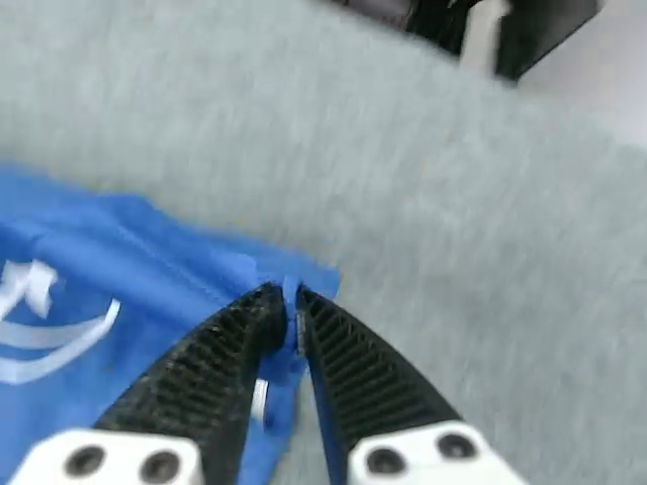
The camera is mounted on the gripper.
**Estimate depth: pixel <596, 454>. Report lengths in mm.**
About 316 mm.

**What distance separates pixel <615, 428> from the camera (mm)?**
About 323 mm.

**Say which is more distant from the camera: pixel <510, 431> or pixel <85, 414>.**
Pixel <510, 431>.

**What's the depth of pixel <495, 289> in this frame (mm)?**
About 324 mm.

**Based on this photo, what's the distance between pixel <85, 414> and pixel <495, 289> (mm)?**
About 265 mm.

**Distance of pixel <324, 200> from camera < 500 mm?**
Yes.

